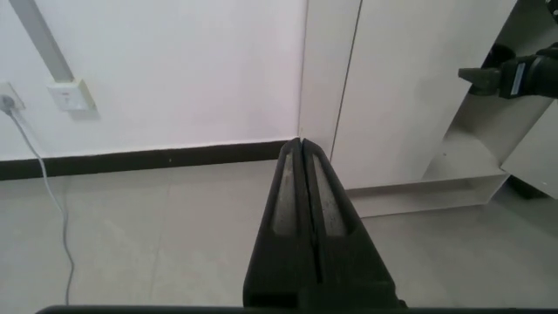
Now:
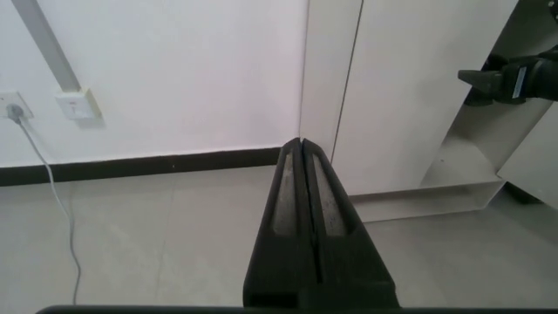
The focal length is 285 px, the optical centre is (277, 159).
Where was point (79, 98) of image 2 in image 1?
[72, 88]
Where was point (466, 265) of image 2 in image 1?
[468, 260]
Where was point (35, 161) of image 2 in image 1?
[27, 155]
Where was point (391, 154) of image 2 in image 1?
[394, 146]
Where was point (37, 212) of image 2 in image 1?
[29, 207]
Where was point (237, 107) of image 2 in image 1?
[235, 99]
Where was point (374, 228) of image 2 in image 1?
[374, 223]
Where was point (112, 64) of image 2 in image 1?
[107, 53]
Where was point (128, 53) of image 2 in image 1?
[123, 42]
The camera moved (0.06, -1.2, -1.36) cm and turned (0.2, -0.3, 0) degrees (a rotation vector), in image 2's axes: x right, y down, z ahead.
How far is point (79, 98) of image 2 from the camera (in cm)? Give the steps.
Same point in image 1: (72, 88)
Lens distortion: small
Corrected for the turn = (72, 88) rotated by (-0.2, 0.3, 0) degrees = (74, 89)
Disparity in y = 89 - 98 = -9 px, too small to triangulate
Depth by eye ≈ 53.0 cm
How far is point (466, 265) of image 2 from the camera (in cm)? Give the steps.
Same point in image 1: (468, 260)
Lens distortion: small
Corrected for the turn = (468, 260) rotated by (-0.2, 0.3, 0) degrees = (470, 261)
Disparity in x = 470 - 466 = 4 px, too small to triangulate
Depth by eye ≈ 56.6 cm
